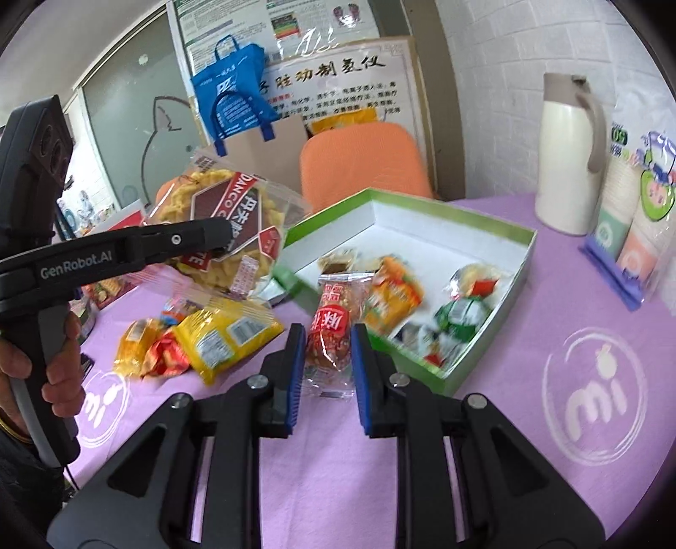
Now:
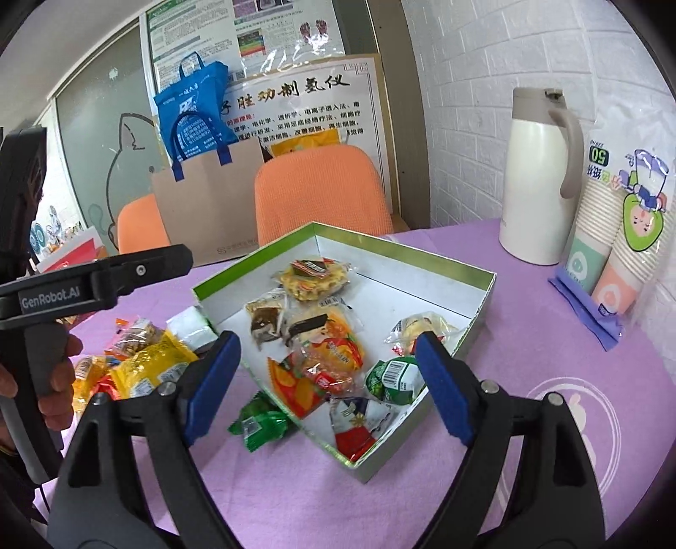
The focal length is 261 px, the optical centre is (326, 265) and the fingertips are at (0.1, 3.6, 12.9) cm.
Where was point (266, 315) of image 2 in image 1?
[336, 269]
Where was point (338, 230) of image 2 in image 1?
[393, 195]
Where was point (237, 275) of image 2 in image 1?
[302, 233]
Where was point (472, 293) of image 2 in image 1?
[517, 250]
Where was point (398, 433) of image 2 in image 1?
[469, 358]
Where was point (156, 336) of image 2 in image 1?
[219, 294]
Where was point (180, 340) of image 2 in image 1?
[246, 295]
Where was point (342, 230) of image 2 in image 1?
[397, 195]
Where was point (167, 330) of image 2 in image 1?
[230, 288]
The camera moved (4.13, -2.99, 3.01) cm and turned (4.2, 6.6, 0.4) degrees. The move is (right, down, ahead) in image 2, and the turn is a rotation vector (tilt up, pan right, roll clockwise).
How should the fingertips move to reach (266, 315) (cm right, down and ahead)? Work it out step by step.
Match in image 1: (336, 269)
Lens distortion: small
Corrected for the turn = (336, 269) rotated by (-4.2, -6.6, -0.4) degrees = (306, 288)
Parallax in x = 306 − 266 = 40 px
Pixels from centre = 306 − 326 = -20 px
Depth = (focal length × move right − pixels from centre × move ahead) / parallax = (261 × 4.13 − (-20) × 3.01) / 40 = (1077.93 − (-60.2)) / 40 = 1138.13 / 40 = 28.5 cm
Right of the camera ≈ -6.7 cm
Down from the camera ≈ 5.6 cm
Offset = (right, down, depth) − fingertips = (-6.7, 5.6, 28.5) − (0.1, 3.6, 12.9) = (-6.8, 2.0, 15.6) cm
Between the fingers? no
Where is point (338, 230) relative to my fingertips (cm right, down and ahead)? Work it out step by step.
Match in image 1: (393, 195)
Lens distortion: too large to triangulate
Depth by eye ≈ 35.4 cm
Right of the camera = (x − centre x) × depth / focal length = (338 − 326) × 35.4 / 261 = 1.6 cm
Down from the camera = (y − centre y) × depth / focal length = (230 − 265) × 35.4 / 261 = -4.7 cm
Offset = (right, down, depth) − fingertips = (1.6, -4.7, 35.4) − (0.1, 3.6, 12.9) = (1.5, -8.3, 22.5) cm
Between the fingers? no
